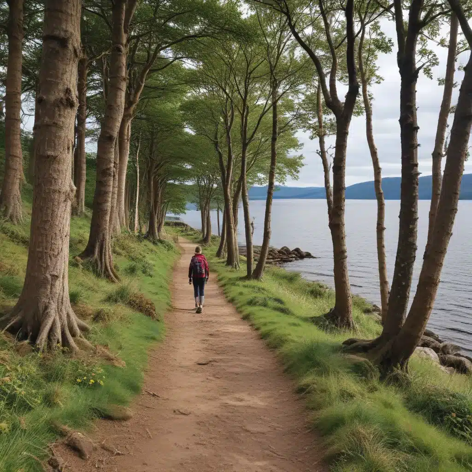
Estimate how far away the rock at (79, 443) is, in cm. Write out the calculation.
Opposite edges: (68, 433), (90, 453)
Real size ≈ 31.1 cm
Size in pixels = √((90 - 68)² + (453 - 433)²) = 30 px
Focal length ≈ 380 px
Depth = focal length · real size / size in pixels = 380 · 31.1 / 30 = 393.9 cm
